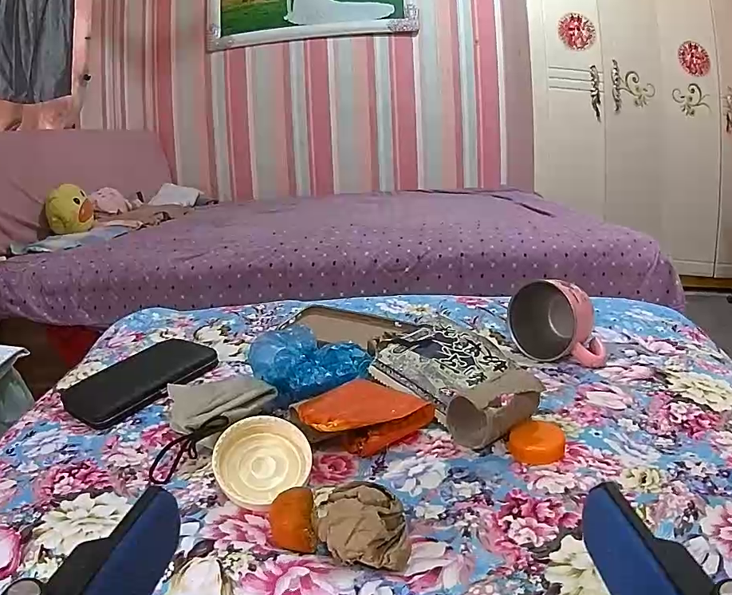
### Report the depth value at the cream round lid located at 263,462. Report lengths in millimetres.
290 mm.

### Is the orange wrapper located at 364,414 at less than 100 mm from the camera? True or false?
False.

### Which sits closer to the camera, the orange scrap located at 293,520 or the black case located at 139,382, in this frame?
The orange scrap.

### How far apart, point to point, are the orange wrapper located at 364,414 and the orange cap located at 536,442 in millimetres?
116 mm.

